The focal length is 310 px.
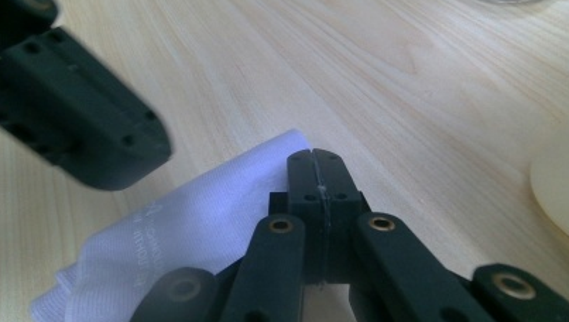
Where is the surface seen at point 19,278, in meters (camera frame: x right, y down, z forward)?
(-0.107, 0.048, 0.124)

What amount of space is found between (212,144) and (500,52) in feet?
0.50

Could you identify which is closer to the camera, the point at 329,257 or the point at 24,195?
the point at 329,257

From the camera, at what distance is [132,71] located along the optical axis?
18.8cm

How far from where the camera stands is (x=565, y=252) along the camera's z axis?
0.341 feet

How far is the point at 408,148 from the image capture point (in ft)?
0.44

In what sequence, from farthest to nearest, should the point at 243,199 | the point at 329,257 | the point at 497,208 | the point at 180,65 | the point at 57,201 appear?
the point at 180,65 → the point at 57,201 → the point at 497,208 → the point at 243,199 → the point at 329,257

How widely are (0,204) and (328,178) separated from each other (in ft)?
0.53

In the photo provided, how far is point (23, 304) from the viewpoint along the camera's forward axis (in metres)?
0.12

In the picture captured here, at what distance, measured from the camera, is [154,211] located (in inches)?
4.00

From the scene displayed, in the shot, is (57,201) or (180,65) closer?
(57,201)

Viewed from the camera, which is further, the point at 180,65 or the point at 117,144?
the point at 180,65

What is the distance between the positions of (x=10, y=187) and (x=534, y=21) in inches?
11.19

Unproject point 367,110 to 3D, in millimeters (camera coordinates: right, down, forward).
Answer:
(40, -24, 147)

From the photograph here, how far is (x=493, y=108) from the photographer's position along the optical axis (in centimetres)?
13.8

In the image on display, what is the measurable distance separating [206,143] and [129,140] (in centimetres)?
7.4

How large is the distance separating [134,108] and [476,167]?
127 millimetres

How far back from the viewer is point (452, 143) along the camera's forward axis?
13.2 centimetres

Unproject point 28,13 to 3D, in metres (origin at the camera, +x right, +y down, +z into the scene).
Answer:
(-0.061, -0.035, 0.073)

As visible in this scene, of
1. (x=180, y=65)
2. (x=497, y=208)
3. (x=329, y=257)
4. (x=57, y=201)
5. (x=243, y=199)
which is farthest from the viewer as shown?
(x=180, y=65)

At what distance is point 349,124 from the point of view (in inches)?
5.68

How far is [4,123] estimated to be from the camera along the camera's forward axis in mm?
68
